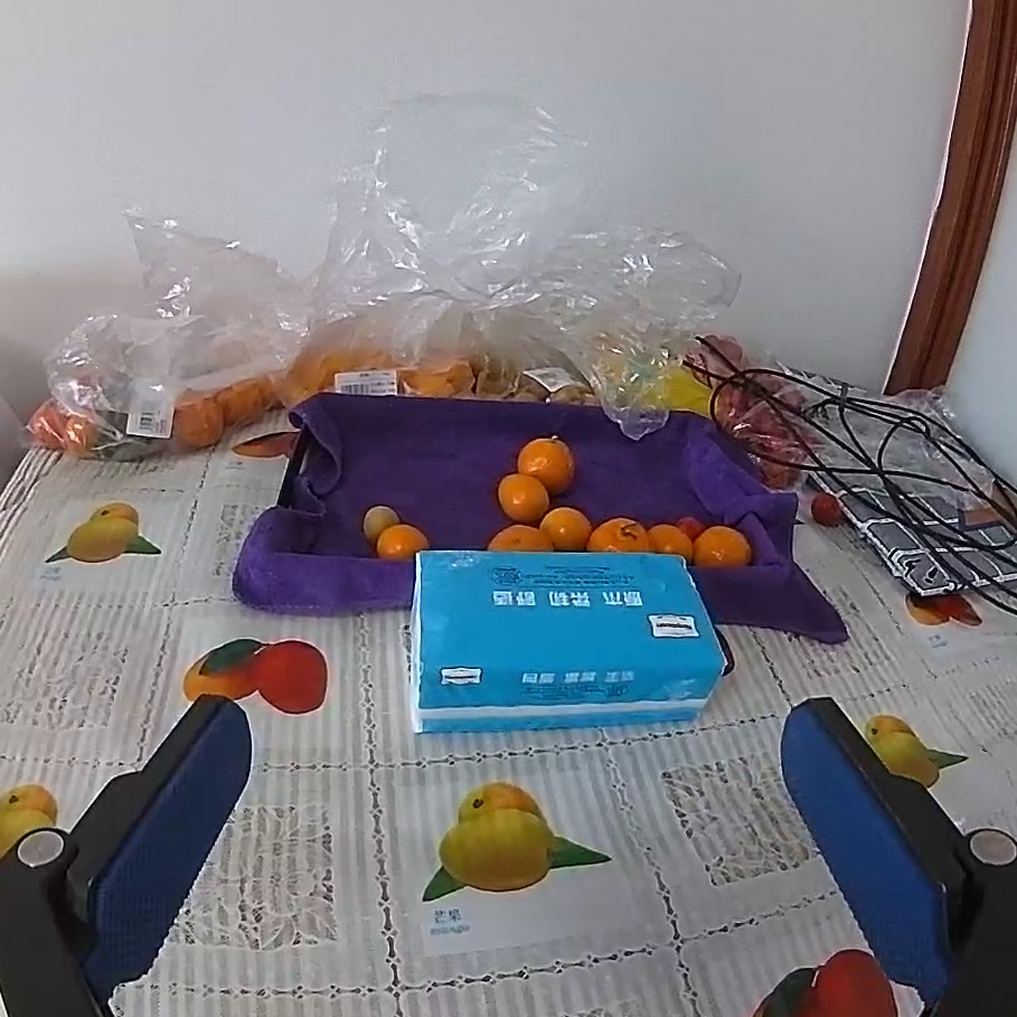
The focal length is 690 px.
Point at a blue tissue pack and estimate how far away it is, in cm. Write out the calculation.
Location: (518, 641)
Endpoints: (413, 641), (718, 641)
Size in pixels = 718 - 413 = 305 px
True size ≈ 15.5 cm
Distance = focal length * true size / size in pixels = 690 * 15.5 / 305 = 35.1 cm
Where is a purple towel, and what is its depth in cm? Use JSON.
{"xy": [431, 459], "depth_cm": 54.3}
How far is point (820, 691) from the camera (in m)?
0.391
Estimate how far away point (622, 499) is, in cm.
52.8
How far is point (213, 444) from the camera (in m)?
0.530
